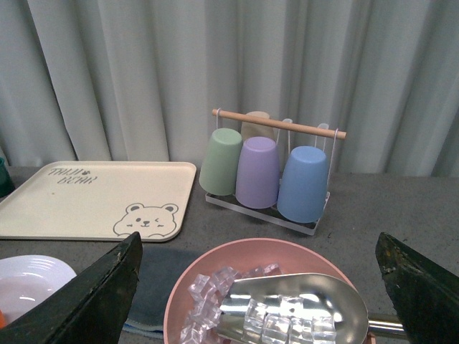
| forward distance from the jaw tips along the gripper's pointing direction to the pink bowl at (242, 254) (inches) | 7.4 |
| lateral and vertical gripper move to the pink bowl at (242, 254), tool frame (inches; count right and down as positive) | 0.3, 7.9 |
